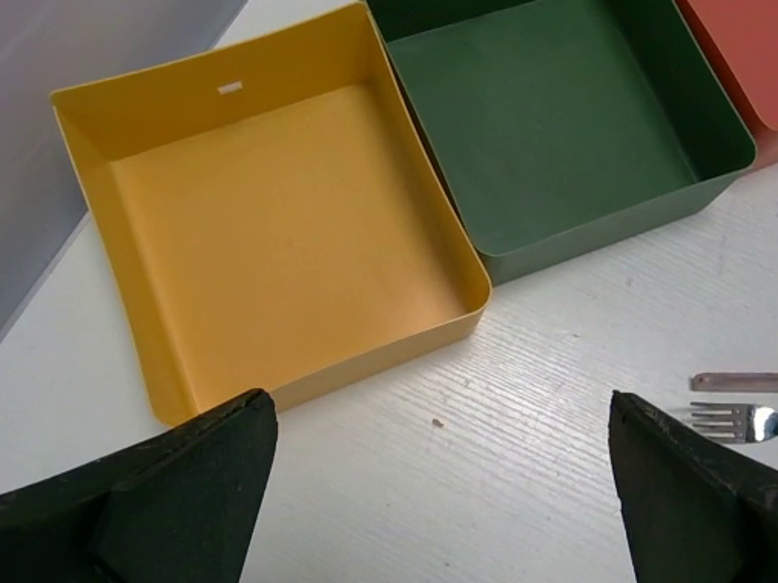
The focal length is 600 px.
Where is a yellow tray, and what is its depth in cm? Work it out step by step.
Position in the image: (293, 255)
Edge pixels: (223, 50), (335, 388)
Size in pixels = √((335 - 223)² + (388 - 50)²) = 356 px
Actual size ≈ 20.5 cm
Distance from the camera = focal length × actual size / size in pixels = 600 × 20.5 / 356 = 34.6 cm
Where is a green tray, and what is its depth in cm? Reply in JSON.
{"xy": [580, 123], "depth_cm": 41.4}
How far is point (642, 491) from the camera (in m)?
0.12
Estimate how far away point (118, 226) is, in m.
0.35
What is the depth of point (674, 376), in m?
0.38
